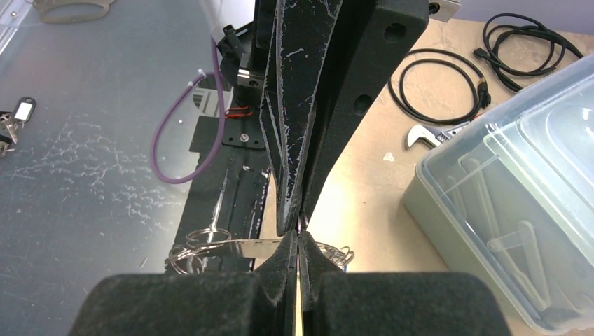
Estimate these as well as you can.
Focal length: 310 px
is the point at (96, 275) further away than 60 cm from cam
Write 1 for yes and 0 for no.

0

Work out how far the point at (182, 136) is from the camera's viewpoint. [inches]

18.9 in.

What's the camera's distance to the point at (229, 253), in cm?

41.3 cm.

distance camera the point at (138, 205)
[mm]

432 mm.

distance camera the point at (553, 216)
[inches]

9.5 in.

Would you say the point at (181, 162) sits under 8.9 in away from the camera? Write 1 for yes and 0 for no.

0

